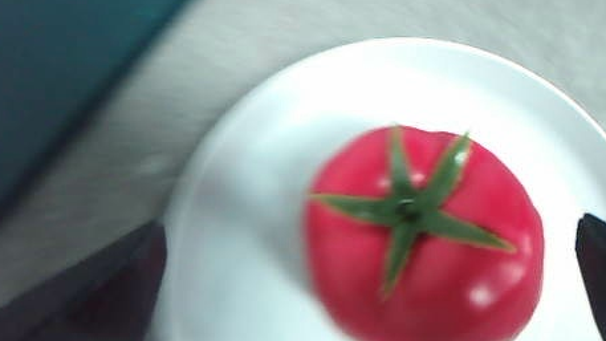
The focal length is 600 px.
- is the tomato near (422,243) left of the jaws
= Nope.
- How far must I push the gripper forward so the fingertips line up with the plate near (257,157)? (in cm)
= 11.9
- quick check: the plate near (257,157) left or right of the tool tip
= left
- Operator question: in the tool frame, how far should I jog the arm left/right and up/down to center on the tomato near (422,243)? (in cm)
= right by 1.3; down by 3.4
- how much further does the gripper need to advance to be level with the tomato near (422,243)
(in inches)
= 1.8
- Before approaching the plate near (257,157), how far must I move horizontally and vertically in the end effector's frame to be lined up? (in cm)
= left by 4.9; down by 4.3
